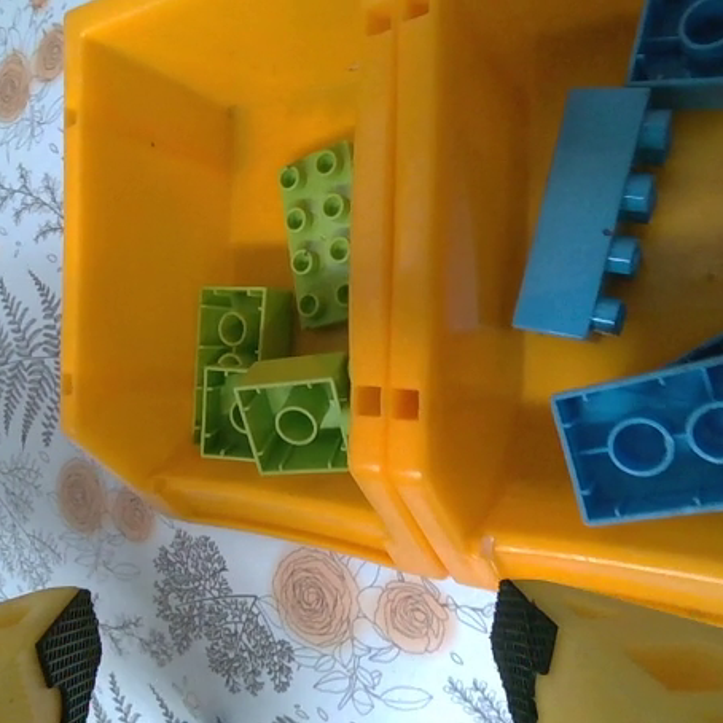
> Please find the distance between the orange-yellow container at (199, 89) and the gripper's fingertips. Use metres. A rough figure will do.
0.21 m
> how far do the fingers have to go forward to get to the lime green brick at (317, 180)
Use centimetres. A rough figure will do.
17 cm
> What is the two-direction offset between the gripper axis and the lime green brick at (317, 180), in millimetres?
right 11 mm, up 40 mm
